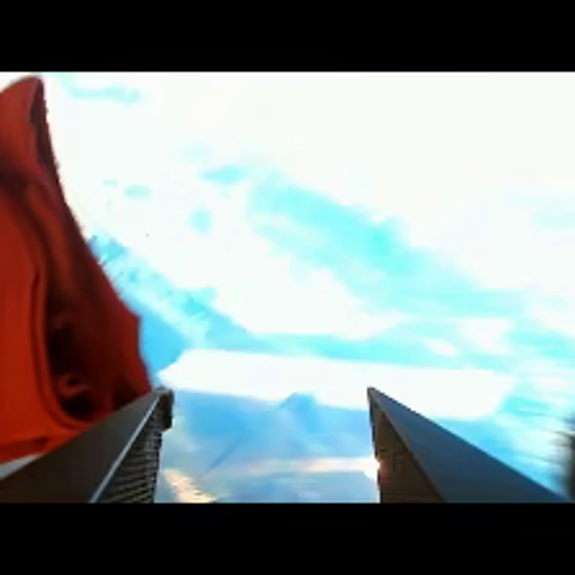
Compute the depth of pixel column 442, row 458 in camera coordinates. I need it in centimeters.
11.9 centimeters.

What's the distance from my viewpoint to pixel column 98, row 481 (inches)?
4.9 inches.

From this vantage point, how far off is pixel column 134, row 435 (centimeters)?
14.1 centimeters.

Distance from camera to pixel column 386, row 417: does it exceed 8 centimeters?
Yes.

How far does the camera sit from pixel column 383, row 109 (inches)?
12.2 inches.

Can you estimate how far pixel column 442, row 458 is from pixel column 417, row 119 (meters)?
0.233 meters.

